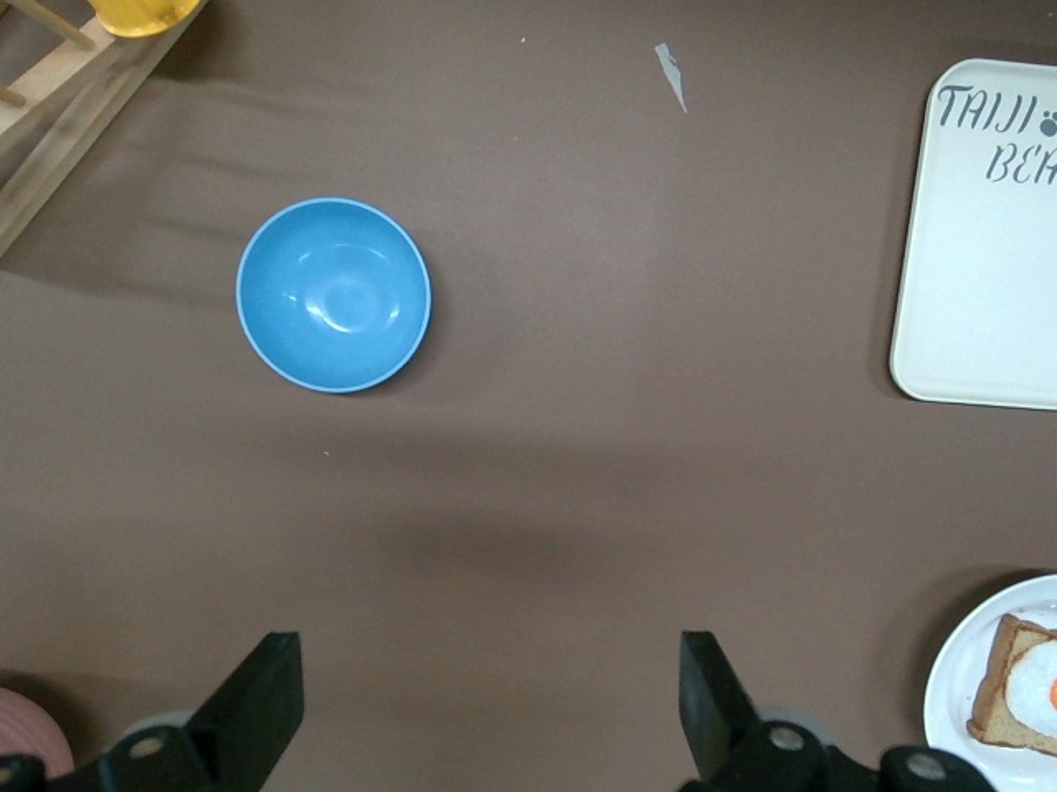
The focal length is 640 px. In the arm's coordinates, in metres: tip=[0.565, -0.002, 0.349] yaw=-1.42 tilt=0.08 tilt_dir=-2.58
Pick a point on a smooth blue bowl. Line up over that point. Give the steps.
Smooth blue bowl: at (334, 294)
Going straight down, the gripper lands at: (506, 411)
Gap right in the image ≈ -0.126 m
Gap up in the image ≈ 0.095 m
Image right, in the arm's axes = (cos(yaw), sin(yaw)) = (cos(-1.42), sin(-1.42)) = (0.150, -0.989)
Image up, in the arm's axes = (-sin(yaw), cos(yaw)) = (0.989, 0.150)
Move = gap right × image right + gap up × image up = -0.126 × (0.150, -0.989) + 0.095 × (0.989, 0.150) = (0.075, 0.139) m
New position = tip + move = (0.565, -0.002) + (0.075, 0.139) = (0.640, 0.137) m
Distance to move = √(0.075² + 0.139²) = 0.158 m
Lined up already (within 0.02 m)? 0.158 ≥ 0.02, so no
